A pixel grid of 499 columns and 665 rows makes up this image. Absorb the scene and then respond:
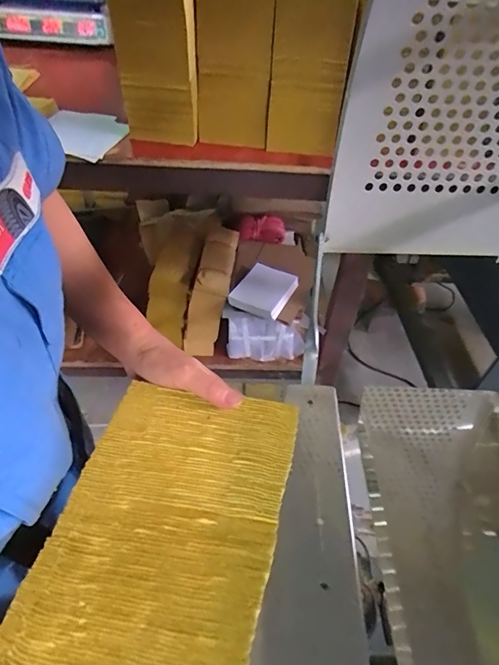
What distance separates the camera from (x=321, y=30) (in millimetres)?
581

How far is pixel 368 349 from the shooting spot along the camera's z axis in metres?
1.63

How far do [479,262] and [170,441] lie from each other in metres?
1.09

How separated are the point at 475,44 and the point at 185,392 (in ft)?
1.57

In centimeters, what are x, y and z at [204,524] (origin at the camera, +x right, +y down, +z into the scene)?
(-3.4, 14.5, 32.6)

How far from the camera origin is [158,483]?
34.4 centimetres

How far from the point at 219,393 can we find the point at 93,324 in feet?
0.47

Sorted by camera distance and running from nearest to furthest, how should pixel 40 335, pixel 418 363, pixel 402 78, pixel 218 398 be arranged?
pixel 40 335
pixel 218 398
pixel 402 78
pixel 418 363

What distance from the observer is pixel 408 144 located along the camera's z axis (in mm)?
545

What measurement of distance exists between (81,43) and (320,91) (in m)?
0.73

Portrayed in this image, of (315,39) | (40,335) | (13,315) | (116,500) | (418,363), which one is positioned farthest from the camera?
(418,363)

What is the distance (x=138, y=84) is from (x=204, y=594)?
68.8cm

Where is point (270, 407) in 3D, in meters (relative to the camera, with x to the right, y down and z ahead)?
(0.019, 0.069, 0.395)

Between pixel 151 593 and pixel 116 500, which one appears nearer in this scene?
pixel 151 593

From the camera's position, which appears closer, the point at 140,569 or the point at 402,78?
the point at 140,569

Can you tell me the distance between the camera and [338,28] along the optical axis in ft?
1.88

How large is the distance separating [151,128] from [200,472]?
582 mm

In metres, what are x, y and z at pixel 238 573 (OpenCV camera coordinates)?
(-0.008, 0.171, 0.306)

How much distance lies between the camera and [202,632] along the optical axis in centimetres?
28.3

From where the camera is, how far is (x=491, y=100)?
516mm

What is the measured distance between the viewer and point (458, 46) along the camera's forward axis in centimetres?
45.5

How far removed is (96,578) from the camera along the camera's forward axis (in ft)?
0.98
